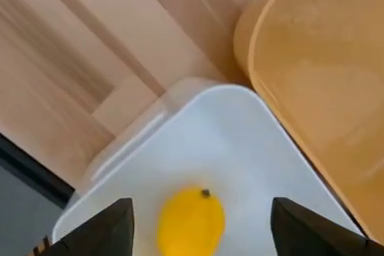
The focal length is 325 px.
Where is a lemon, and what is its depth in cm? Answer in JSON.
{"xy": [190, 225], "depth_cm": 23.6}
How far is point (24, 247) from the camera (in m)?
1.26
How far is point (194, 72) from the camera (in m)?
0.23
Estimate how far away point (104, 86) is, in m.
0.23
